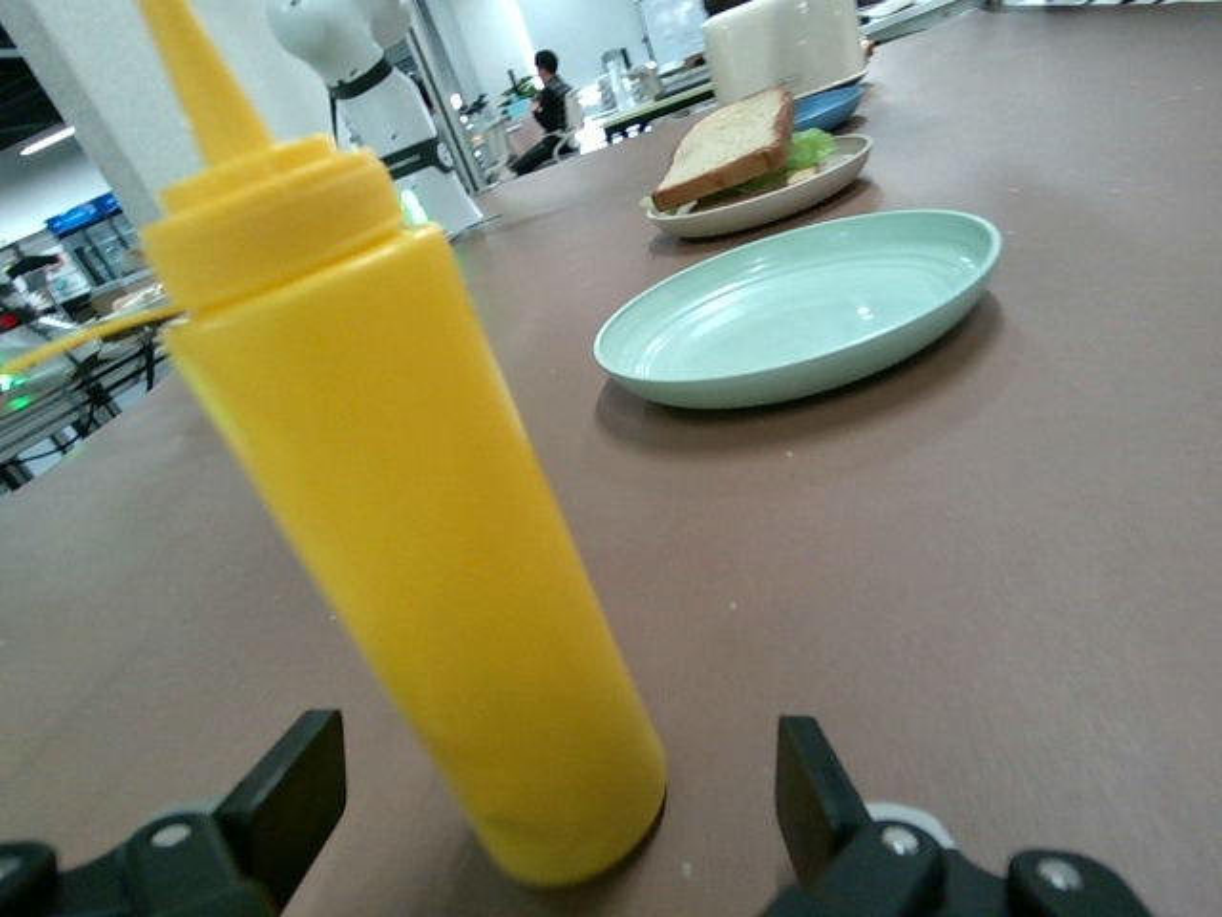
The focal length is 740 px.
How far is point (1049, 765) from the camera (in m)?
0.146
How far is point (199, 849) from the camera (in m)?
0.103
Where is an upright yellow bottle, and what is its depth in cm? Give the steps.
Position in the image: (394, 495)
Edges: (265, 505), (493, 358)
Apparent size = √((493 - 265)² + (505 - 358)²) = 271 px
Actual size ≈ 4.3 cm
Distance from the camera = focal length × actual size / apparent size = 740 × 4.3 / 271 = 11.7 cm
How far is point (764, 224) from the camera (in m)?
0.586
